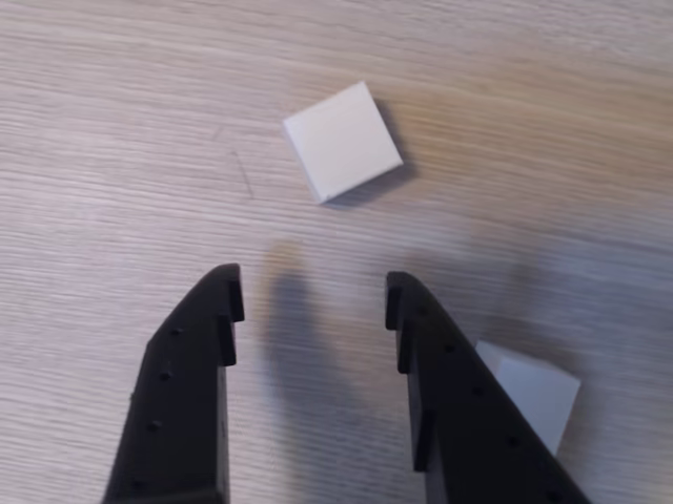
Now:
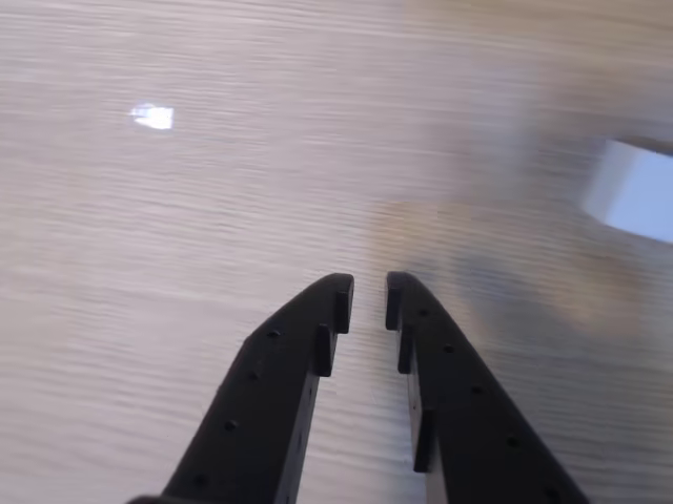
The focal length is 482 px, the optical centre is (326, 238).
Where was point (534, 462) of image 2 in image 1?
on the gripper
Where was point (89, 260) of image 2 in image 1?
out of view
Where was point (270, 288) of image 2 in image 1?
hidden
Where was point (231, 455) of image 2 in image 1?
on the gripper
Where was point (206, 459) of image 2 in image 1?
on the gripper
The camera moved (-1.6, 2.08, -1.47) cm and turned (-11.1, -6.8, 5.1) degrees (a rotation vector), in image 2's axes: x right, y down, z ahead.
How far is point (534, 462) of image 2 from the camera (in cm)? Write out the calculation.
In image 1: it moves with the camera, so can't triangulate
Estimated depth ≈ 6.4 cm
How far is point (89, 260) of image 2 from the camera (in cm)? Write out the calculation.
In image 1: out of view, so can't triangulate
Estimated depth ≈ 17.3 cm
